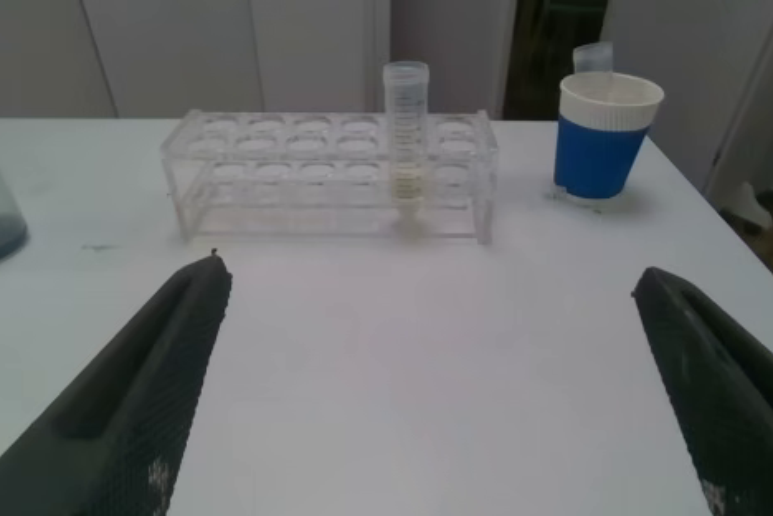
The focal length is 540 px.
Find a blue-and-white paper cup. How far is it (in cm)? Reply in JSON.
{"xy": [592, 146], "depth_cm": 41.9}
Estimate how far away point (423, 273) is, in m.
0.38
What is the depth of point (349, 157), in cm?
38.8
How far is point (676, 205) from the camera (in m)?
0.46
